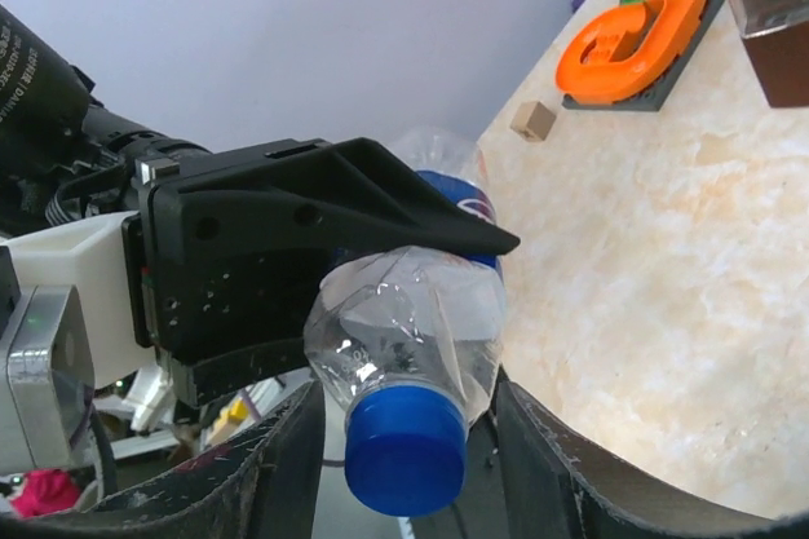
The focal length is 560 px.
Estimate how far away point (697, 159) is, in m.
0.427
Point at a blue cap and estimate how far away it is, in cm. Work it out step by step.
Position in the image: (406, 447)
Endpoints: (405, 384), (405, 516)
Size in pixels = 516 - 384 = 132 px
Physical size ≈ 3.2 cm
Depth = focal length × physical size / size in pixels = 560 × 3.2 / 132 = 13.6 cm
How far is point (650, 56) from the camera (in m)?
0.476
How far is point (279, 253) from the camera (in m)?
0.203
